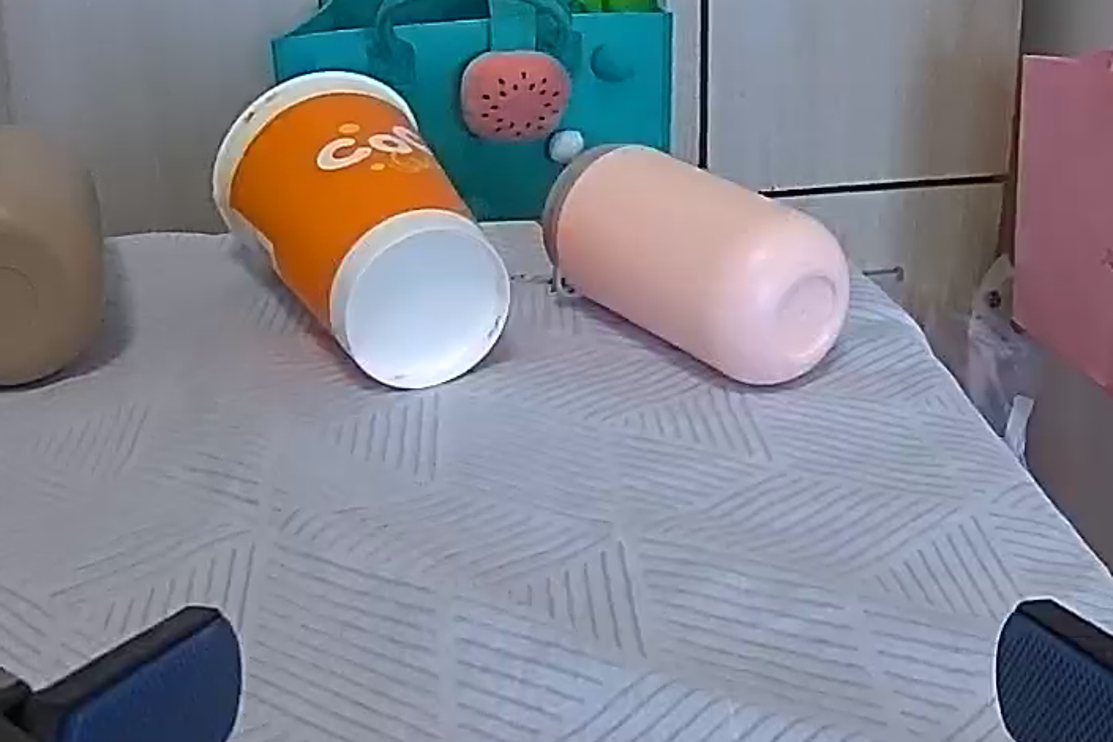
Prompt: How much is the width of the pink tumbler, in centimetres? Spell it out.
Response: Six centimetres.

Prompt: In the actual world, the pink tumbler at x=706, y=264 is how far from the teal felt bag at x=548, y=14, in centimetres? Spell it out.
Response: Fifty centimetres.

Prompt: From this vantage point, how far off is the teal felt bag, in centimetres? Spell it out.
Response: Eighty-two centimetres.

Prompt: camera to the pink tumbler distance pls
[centimetres] Spell it out.
Response: Thirty-eight centimetres.

